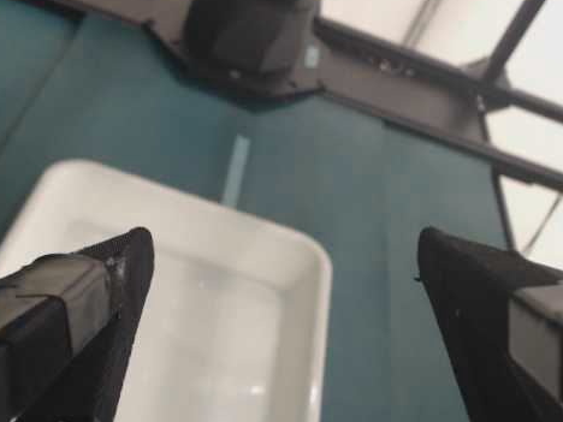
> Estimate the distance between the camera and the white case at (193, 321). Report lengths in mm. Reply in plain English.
Depth: 552 mm.
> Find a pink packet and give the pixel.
This image doesn't seem to have a pink packet in it.
